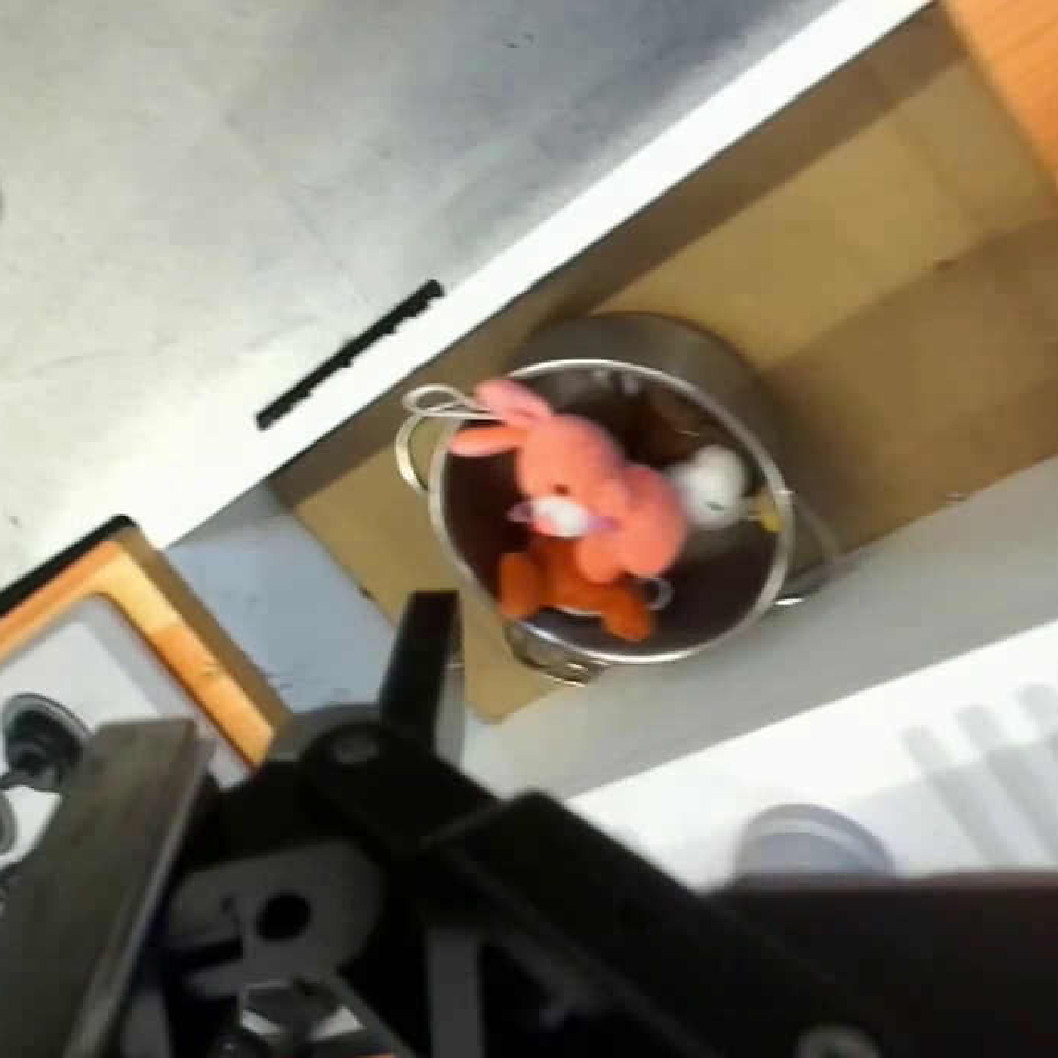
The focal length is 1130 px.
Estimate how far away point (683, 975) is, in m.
0.07
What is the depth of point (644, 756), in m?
0.39
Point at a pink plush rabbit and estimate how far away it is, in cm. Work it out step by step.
Pixel: (606, 505)
Edges: (493, 425), (671, 562)
Size in pixels = √((671 − 493)² + (562 − 425)²) = 225 px
Real size ≈ 7.6 cm
Distance from the camera = focal length × real size / size in pixels = 1130 × 7.6 / 225 = 38.2 cm
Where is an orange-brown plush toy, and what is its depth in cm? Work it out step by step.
Pixel: (544, 582)
Edges: (499, 572), (643, 598)
Size in pixels = √((643 − 499)² + (598 − 572)²) = 146 px
Real size ≈ 5.3 cm
Distance from the camera = focal length × real size / size in pixels = 1130 × 5.3 / 146 = 41.0 cm
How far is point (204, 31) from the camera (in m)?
0.94
